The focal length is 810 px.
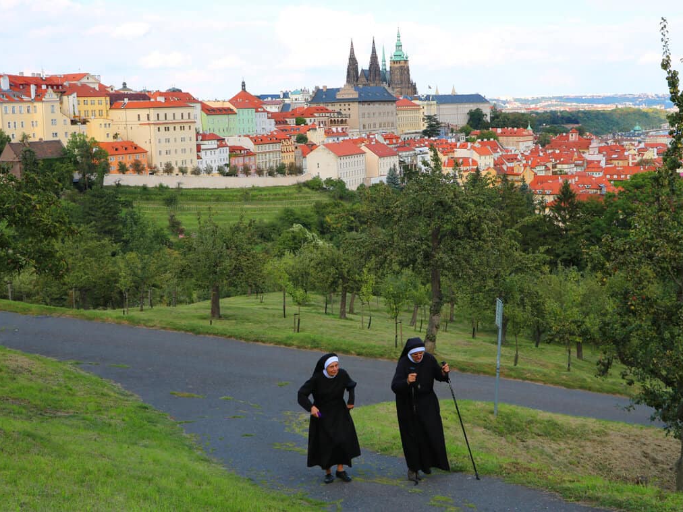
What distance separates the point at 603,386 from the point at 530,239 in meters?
32.7

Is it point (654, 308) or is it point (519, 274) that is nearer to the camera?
point (654, 308)

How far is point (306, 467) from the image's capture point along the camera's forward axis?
451 inches

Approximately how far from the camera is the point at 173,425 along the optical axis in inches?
571

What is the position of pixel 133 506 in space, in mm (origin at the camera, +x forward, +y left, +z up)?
(8749, 2226, -2688)

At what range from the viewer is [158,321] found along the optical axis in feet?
85.4

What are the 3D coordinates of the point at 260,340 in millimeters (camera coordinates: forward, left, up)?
(24027, 2381, -2517)

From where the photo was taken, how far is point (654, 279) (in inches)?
519

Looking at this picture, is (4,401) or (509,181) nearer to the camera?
(4,401)

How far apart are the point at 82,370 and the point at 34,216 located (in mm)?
8029

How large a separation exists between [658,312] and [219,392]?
30.1ft

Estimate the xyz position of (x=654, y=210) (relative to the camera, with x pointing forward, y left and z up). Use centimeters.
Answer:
(1326, -521, 75)

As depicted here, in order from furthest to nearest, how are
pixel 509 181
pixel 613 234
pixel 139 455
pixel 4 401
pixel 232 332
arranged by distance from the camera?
pixel 509 181
pixel 613 234
pixel 232 332
pixel 4 401
pixel 139 455

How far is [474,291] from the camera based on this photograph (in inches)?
935

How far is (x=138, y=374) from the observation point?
62.7ft

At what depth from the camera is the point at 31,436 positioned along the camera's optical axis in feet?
37.9

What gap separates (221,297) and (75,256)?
367 inches

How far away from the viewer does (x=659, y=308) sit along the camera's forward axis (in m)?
12.7

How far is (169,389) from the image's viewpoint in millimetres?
17655

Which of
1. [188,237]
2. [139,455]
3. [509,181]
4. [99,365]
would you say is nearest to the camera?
[139,455]

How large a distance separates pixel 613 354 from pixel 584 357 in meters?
21.2

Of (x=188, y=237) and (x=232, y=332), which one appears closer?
(x=232, y=332)

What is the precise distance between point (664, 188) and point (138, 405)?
10.6 m
